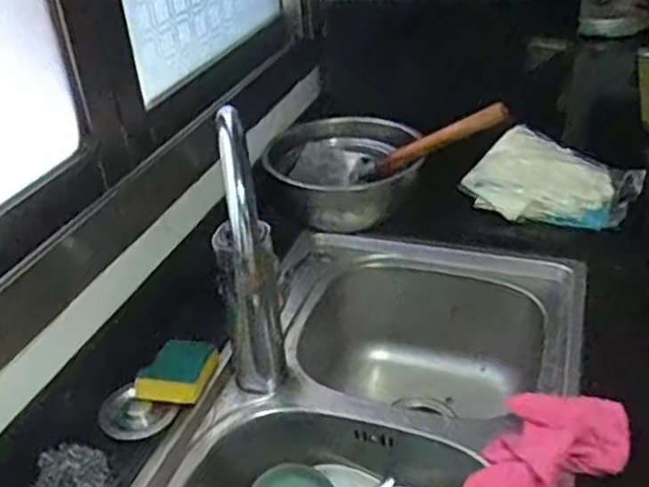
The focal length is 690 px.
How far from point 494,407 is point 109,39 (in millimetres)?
712

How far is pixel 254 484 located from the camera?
766mm

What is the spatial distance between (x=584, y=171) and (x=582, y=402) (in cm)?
44.2

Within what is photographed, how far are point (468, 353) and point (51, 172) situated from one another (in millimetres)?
619

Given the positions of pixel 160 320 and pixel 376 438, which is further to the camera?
pixel 160 320

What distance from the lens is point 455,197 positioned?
1.052 m

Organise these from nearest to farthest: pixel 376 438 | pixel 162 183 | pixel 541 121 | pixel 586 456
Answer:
pixel 586 456 < pixel 376 438 < pixel 162 183 < pixel 541 121

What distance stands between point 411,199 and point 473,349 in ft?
0.798

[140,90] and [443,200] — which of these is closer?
[140,90]

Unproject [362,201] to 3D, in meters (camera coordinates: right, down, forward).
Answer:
(0.054, -0.060, 0.991)

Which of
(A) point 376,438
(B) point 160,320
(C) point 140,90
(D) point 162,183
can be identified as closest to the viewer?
(A) point 376,438

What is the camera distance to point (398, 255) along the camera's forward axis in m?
1.020

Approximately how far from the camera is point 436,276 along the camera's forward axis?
3.269ft

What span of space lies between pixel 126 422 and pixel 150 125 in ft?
1.269

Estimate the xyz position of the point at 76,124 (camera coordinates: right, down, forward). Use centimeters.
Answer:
(-27.6, -13.2, 76.4)

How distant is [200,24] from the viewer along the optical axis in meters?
1.012

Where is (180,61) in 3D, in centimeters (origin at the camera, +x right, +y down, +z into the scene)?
(-20.3, -25.6, 97.2)

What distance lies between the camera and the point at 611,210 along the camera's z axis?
0.989m

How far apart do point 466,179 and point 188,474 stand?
2.045 feet

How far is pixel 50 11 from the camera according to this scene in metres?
0.709

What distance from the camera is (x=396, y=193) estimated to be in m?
1.060

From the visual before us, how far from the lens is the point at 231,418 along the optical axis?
2.585ft

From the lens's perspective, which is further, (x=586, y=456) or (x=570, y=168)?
(x=570, y=168)
